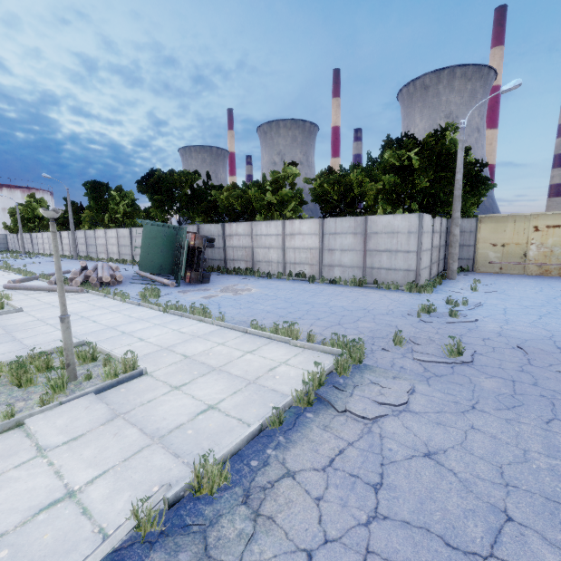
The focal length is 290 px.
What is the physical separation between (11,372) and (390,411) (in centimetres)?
725

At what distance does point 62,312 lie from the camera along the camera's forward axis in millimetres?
5526

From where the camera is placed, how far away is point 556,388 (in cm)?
525

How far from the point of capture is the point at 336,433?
13.6 ft

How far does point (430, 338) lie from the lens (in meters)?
7.79

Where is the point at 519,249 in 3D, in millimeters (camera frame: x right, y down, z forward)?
(15479, -2003, 18776)

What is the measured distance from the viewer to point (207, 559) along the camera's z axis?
2.55 m

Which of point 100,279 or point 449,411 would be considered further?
point 100,279

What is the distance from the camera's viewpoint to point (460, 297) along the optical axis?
12559 mm

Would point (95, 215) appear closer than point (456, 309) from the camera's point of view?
No

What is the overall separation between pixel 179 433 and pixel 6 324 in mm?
9319

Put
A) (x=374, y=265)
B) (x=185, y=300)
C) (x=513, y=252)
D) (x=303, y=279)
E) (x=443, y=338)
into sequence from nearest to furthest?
1. (x=443, y=338)
2. (x=185, y=300)
3. (x=374, y=265)
4. (x=303, y=279)
5. (x=513, y=252)

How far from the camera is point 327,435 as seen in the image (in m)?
4.11

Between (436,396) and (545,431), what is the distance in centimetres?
139

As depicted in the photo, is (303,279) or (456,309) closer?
(456,309)

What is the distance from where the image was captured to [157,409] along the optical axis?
15.7ft

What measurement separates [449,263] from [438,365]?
13.3 metres

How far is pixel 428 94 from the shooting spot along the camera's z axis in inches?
3025

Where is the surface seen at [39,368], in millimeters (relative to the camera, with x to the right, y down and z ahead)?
(-4995, 1818, 6015)

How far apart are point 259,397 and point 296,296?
327 inches

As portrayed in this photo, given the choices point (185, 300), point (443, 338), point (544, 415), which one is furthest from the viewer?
point (185, 300)

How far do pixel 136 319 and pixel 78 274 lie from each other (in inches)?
318

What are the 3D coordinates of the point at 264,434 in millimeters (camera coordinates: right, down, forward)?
(-233, 2189, 4143)
